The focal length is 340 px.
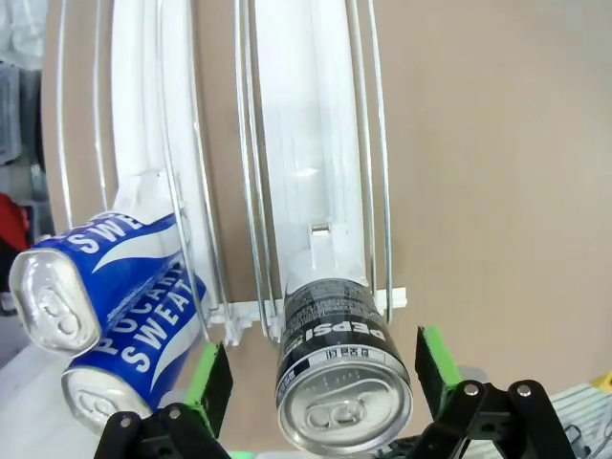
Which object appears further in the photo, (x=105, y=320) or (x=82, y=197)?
(x=82, y=197)

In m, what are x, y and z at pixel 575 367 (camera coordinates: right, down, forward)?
(0.312, 0.144, 0.310)

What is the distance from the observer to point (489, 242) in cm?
26.3

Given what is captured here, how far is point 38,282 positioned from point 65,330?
0.02 meters

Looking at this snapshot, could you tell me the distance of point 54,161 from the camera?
229 millimetres

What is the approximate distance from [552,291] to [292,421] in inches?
11.35

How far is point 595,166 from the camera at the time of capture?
248mm

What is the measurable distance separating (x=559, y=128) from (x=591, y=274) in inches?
6.18

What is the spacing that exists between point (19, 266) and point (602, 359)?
1.805ft

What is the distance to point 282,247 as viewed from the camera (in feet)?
0.82

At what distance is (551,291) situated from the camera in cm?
27.9

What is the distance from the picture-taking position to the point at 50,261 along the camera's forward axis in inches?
4.31

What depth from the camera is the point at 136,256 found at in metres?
0.16

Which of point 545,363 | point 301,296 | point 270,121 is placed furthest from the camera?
point 545,363

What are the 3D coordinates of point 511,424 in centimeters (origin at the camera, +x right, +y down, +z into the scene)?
(6.0, 5.3, 8.3)

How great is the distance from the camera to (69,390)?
0.416ft

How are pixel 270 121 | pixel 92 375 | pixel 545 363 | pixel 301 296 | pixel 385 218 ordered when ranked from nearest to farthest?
pixel 92 375
pixel 301 296
pixel 270 121
pixel 385 218
pixel 545 363

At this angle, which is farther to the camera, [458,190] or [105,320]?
[458,190]

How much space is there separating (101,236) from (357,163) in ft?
0.56

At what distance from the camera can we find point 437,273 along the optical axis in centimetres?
26.8

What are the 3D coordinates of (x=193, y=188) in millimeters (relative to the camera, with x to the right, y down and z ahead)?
(-86, -42, 237)

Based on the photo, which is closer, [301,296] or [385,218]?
[301,296]

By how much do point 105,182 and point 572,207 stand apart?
40.7cm
